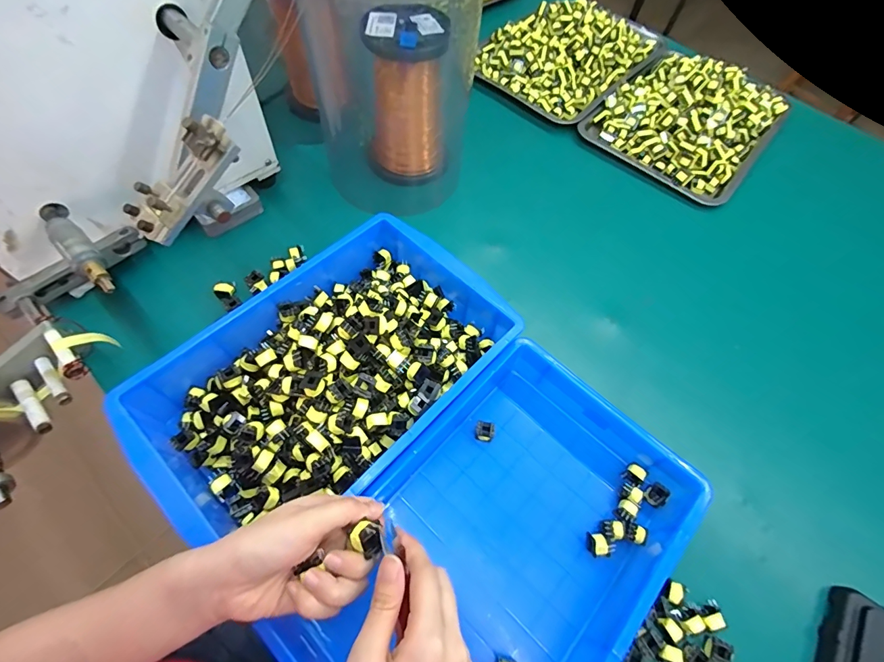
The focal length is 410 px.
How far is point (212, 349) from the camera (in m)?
0.396
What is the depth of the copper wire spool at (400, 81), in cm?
60.2
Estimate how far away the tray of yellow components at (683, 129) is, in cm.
74.5
